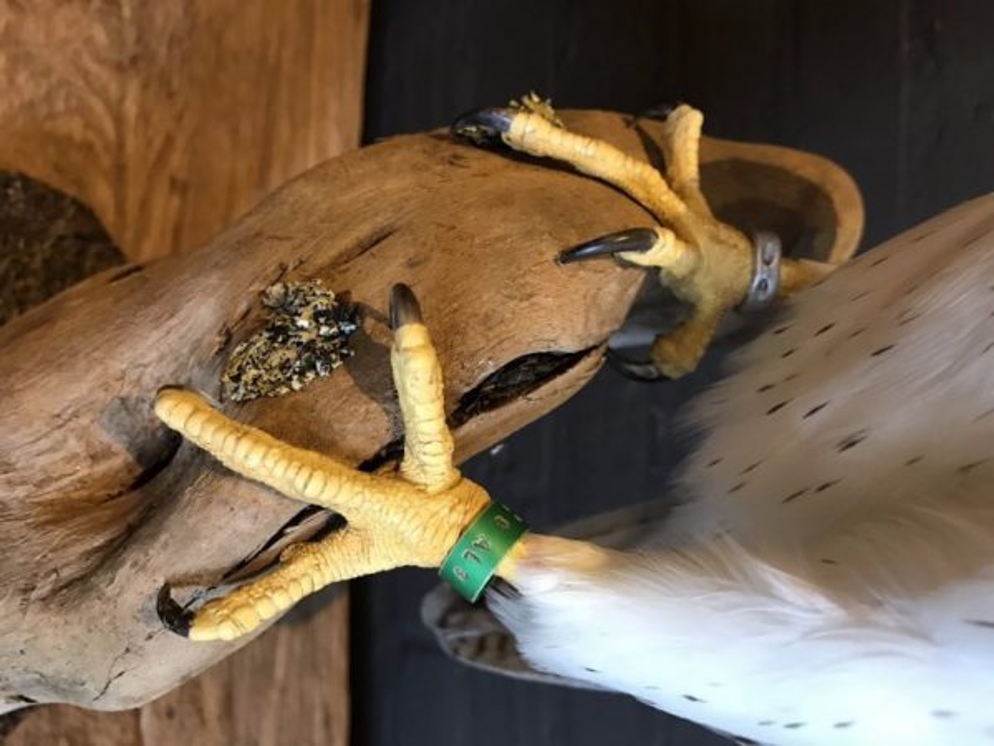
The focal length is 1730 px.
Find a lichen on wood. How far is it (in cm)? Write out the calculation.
Pixel: (292, 342)
Edge pixels: (229, 398), (340, 300)
Size in the image = sqrt((340 - 229)^2 + (398 - 300)^2) = 148 px
Actual size ≈ 2.8 cm
Distance from the camera = focal length * actual size / size in the image = 1730 * 2.8 / 148 = 32.7 cm
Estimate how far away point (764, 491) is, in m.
0.36
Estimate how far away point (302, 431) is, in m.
0.33
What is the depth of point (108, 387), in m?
0.35
